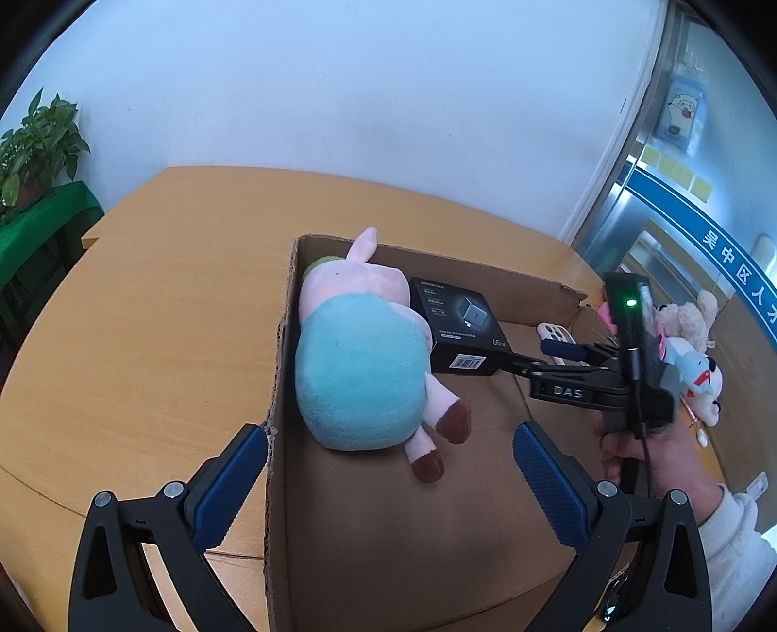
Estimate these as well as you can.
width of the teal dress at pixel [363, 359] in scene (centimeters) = 8.3
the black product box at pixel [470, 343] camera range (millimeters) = 286
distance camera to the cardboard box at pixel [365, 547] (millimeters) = 173
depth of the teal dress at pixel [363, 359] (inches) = 6.7
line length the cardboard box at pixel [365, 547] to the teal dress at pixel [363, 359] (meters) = 0.135
